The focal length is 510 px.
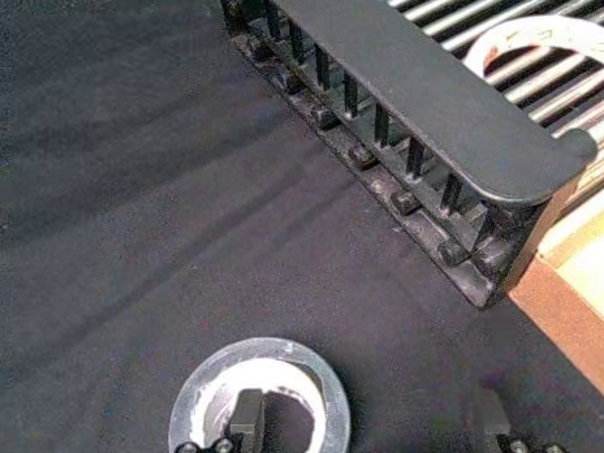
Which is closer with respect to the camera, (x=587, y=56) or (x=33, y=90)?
(x=587, y=56)

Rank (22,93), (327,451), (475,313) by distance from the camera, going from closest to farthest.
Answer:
(327,451), (475,313), (22,93)

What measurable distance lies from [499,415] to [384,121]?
4.87 inches

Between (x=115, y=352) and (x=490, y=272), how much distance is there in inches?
5.97

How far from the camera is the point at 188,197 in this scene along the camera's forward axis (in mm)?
251

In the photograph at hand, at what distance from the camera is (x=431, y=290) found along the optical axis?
0.21 meters

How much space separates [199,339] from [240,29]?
0.614 ft

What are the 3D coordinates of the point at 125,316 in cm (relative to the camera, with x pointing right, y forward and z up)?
(-7.3, 22.0, -3.8)

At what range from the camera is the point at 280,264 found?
0.22 m

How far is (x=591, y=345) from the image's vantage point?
172 mm

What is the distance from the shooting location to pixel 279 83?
0.28 meters

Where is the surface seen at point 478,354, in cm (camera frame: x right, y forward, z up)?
(6.9, 19.2, -5.0)

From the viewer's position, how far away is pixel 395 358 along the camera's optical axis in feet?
0.64

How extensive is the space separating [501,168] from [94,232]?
0.19 m

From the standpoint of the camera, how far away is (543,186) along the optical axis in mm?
127

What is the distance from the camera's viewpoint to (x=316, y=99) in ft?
0.86

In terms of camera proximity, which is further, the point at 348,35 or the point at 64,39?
the point at 64,39

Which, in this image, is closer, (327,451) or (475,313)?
(327,451)

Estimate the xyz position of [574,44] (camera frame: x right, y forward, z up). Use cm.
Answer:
(14.4, 26.1, 9.6)

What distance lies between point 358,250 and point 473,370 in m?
0.07

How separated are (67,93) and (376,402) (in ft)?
0.79

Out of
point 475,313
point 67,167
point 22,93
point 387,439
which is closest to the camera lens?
point 387,439

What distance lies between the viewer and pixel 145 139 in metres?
0.28
